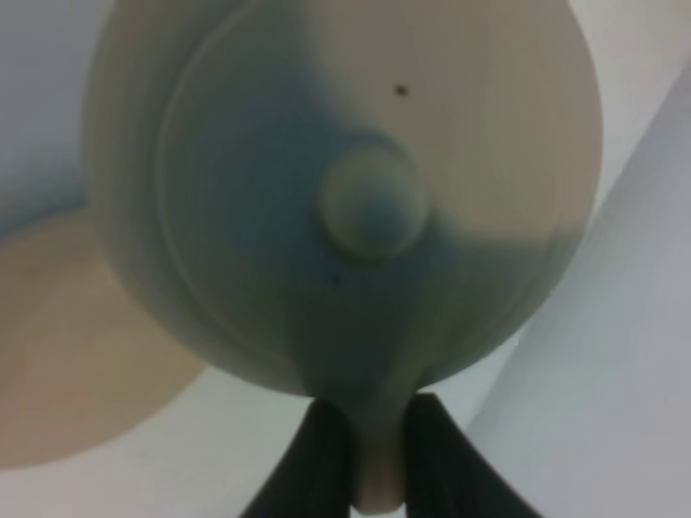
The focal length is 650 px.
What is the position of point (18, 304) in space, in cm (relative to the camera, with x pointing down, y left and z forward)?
(1.1, 8.9, 18.0)

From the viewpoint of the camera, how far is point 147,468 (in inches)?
10.76

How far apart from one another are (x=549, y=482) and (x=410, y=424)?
417mm

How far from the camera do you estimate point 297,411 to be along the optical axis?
323 mm

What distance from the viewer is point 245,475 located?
330 millimetres

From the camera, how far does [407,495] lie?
10.8 cm

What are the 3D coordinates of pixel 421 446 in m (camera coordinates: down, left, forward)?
(0.027, -0.011, 0.096)

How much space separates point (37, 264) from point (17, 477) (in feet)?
0.327

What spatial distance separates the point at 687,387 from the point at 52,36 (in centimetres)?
43.3

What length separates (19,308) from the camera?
181 millimetres

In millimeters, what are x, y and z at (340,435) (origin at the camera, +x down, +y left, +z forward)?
(26, 0, 100)

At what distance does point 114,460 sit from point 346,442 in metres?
0.187

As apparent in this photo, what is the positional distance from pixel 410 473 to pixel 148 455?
195 mm

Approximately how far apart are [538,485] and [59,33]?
1.444 ft

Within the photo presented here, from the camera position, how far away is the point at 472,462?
90mm

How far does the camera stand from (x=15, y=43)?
148mm

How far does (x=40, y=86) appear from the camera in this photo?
156 mm

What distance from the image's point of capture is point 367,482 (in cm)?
10.8
